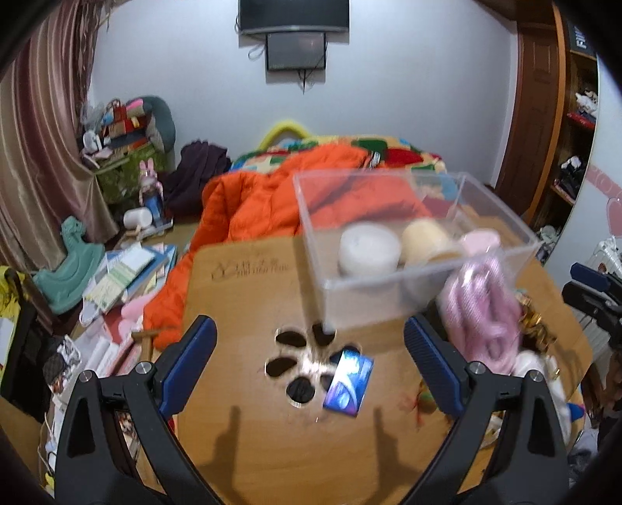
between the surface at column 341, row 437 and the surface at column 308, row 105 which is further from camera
The surface at column 308, row 105
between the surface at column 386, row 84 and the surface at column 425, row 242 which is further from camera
The surface at column 386, row 84
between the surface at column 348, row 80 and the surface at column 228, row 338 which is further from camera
The surface at column 348, row 80
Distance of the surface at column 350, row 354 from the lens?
17.5 cm
